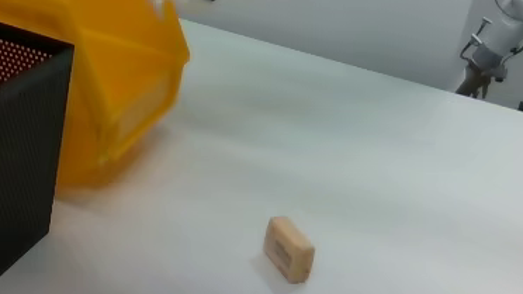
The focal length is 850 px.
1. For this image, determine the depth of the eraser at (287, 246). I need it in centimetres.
46.0 centimetres
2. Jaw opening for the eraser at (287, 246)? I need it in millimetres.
34 millimetres
